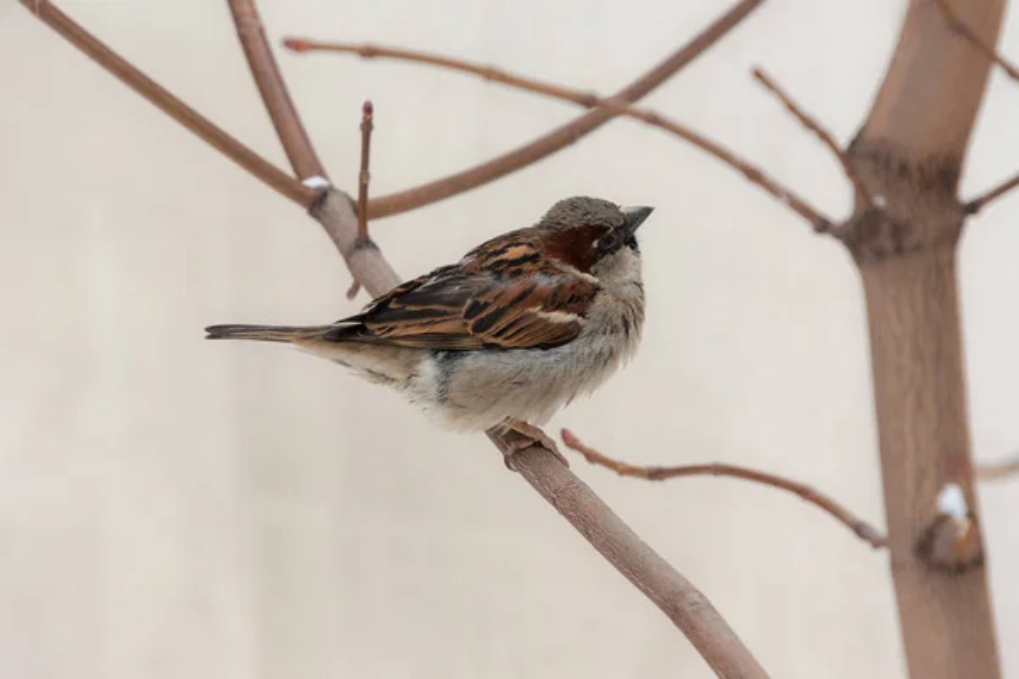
Prompt: How far away does pixel (924, 65) sit from the point where this was shot?
Response: Pixel (924, 65) sits 31.2 centimeters from the camera.

Prompt: how far behind pixel (962, 48), depth-wise, is pixel (467, 335)?
Response: From the viewpoint, pixel (467, 335) is farther than pixel (962, 48) by approximately 23.7 centimeters.

Prompt: From the camera's point of view, is the bird more than 20 centimeters away?
Response: Yep

